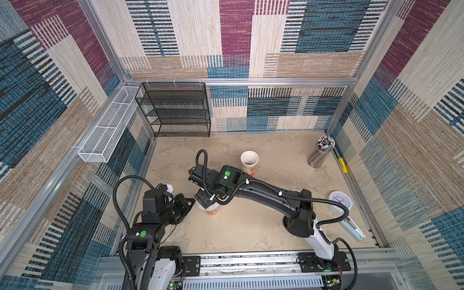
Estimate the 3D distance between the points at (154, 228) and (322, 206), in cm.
78.6
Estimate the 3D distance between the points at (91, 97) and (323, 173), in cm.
116.9
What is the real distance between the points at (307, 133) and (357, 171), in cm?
38.3
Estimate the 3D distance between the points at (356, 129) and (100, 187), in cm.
128.0
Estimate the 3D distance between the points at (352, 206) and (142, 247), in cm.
90.3
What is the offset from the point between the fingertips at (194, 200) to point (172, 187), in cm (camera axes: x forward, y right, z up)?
-3.2, -8.0, 5.8
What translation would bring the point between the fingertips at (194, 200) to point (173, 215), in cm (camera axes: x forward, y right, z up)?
-13.1, -4.1, -1.2
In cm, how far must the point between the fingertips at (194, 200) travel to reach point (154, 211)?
21.9
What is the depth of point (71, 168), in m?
0.612
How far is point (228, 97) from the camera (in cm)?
107.3
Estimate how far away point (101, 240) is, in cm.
78.5
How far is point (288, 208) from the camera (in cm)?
48.4
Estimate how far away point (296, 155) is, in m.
1.123
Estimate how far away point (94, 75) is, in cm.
75.9
